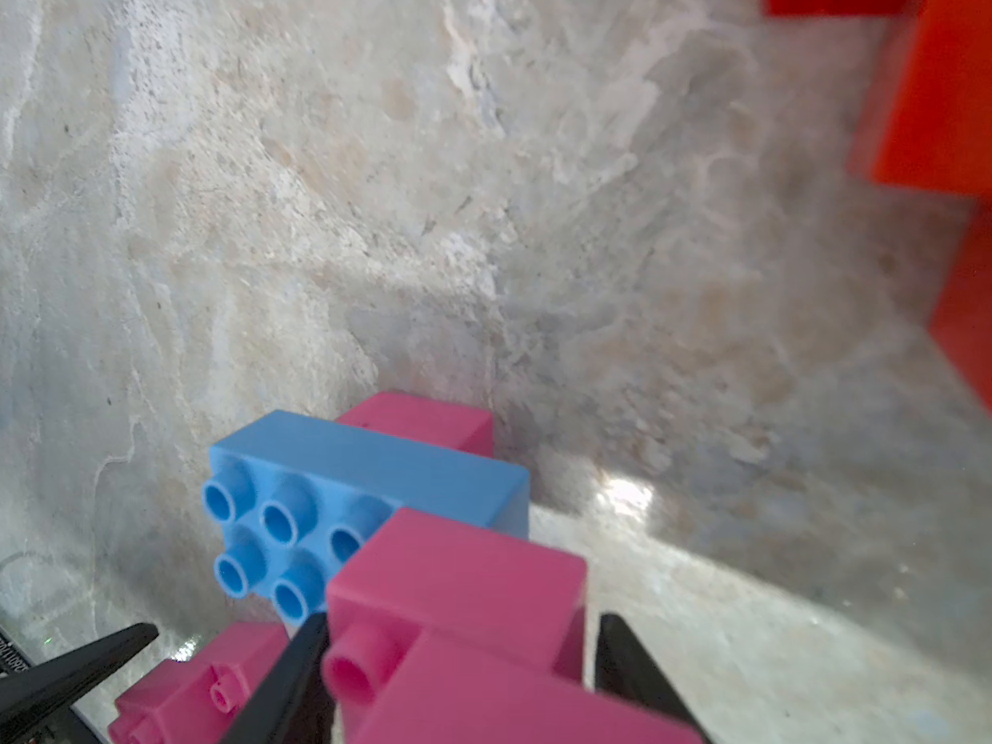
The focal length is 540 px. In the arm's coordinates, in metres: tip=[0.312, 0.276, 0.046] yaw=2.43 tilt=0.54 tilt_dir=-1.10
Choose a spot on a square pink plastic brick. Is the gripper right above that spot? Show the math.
Square pink plastic brick: pixel (446, 577)
Going straight down, the gripper lands at: (549, 538)
Error right in the picture: about 0.002 m
Error up in the picture: about 0.023 m, after correcting for the viewing angle (in raw pixels, the point is below the landing spot)
Picture right, in the arm's axes = (cos(yaw), sin(yaw)) = (cos(2.43), sin(2.43)) = (-0.757, 0.653)
Picture up, in the arm's axes = (-sin(yaw), cos(yaw)) = (-0.653, -0.757)
Move = error right * picture right + error up * picture up = 0.002 * (-0.757, 0.653) + 0.023 * (-0.653, -0.757) = (-0.017, -0.016) m
Target = tip + move = (0.312, 0.276) + (-0.017, -0.016) = (0.295, 0.260) m
Distance to move = sqrt((-0.017)^2 + (-0.016)^2) = 0.023 m
Lined up (within 0.02 m)? 0.023 >= 0.02, so no
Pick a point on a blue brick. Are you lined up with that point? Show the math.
Blue brick: pixel (313, 480)
Going straight down, the gripper lands at: (549, 538)
Error right in the picture: about -0.032 m
Error up in the picture: about 0.024 m
Picture right, in the arm's axes = (cos(yaw), sin(yaw)) = (cos(2.43), sin(2.43)) = (-0.757, 0.653)
Picture up, in the arm's axes = (-sin(yaw), cos(yaw)) = (-0.653, -0.757)
Move = error right * picture right + error up * picture up = -0.032 * (-0.757, 0.653) + 0.024 * (-0.653, -0.757) = (0.009, -0.039) m
Target = tip + move = (0.312, 0.276) + (0.009, -0.039) = (0.321, 0.237) m
Distance to move = sqrt(0.009^2 + (-0.039)^2) = 0.040 m
Lined up (within 0.02 m)? 0.040 >= 0.02, so no
